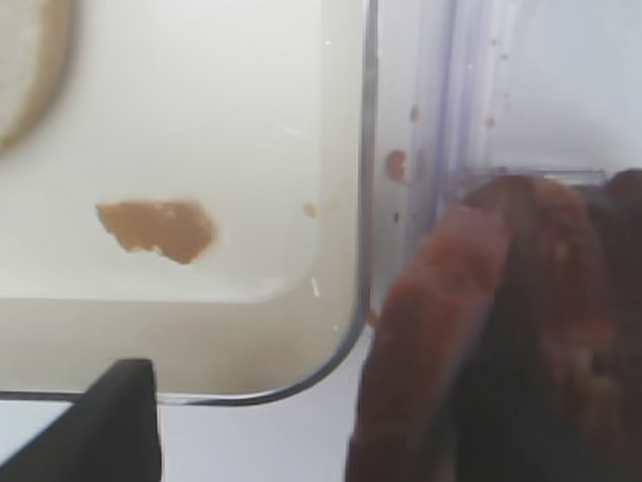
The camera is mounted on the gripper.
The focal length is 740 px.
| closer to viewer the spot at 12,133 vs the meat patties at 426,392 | the meat patties at 426,392 |
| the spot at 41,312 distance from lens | 17.6 cm |
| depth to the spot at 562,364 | 11.0 cm |
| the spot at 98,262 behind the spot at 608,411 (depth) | 5.9 cm |
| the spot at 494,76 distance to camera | 14.9 cm |
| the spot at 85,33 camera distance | 14.6 cm |
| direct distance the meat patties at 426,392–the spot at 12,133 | 9.6 cm |
